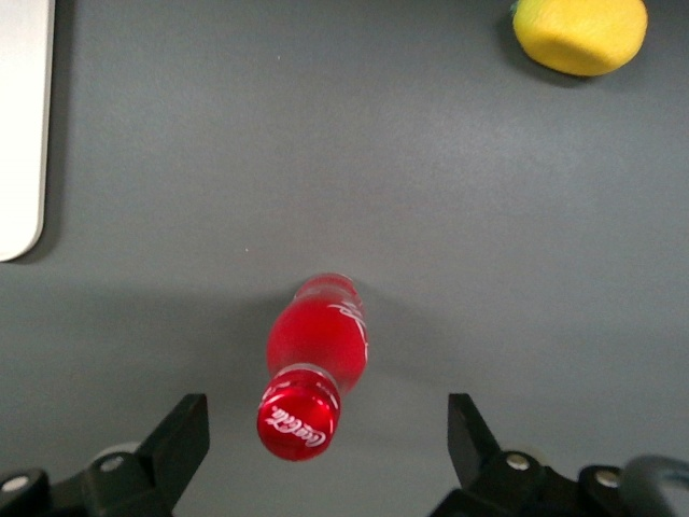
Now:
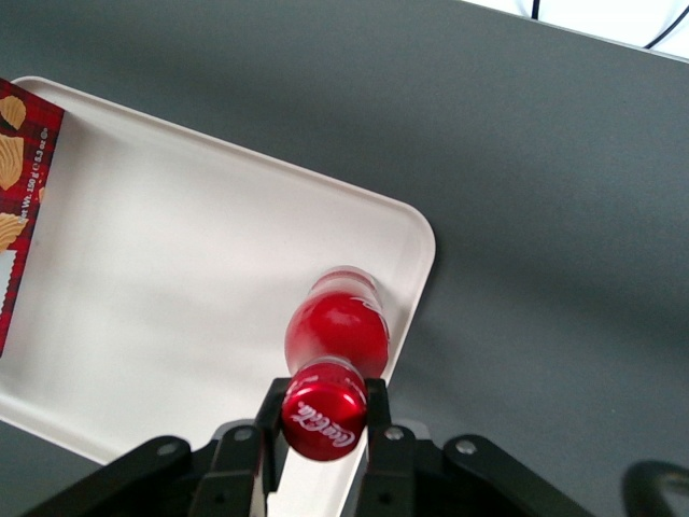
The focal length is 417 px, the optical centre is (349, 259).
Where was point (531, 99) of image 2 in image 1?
out of view
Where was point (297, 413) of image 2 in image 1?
moved
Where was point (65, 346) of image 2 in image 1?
out of view
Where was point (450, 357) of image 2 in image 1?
[102, 34]
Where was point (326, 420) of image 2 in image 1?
moved
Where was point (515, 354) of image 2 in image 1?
[165, 17]
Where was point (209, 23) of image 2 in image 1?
out of view
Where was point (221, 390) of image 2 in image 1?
out of view
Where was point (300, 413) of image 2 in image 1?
moved
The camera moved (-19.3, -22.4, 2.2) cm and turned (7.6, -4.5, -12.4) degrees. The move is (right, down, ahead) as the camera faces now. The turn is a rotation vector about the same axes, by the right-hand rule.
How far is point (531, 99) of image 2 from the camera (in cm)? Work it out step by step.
Same point in image 1: out of view, so can't triangulate
Depth: about 30.8 cm
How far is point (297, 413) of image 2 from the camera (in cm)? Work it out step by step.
Same point in image 1: it moved, so can't triangulate
Depth: about 12.6 cm
